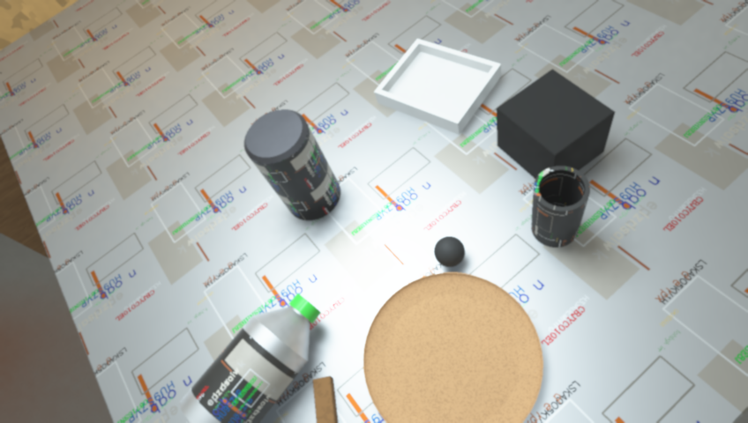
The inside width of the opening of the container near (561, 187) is 1.5in.
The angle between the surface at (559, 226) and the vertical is 1°.
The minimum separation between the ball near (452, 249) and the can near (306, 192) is 5.1in.
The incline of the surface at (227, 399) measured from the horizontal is 25°.
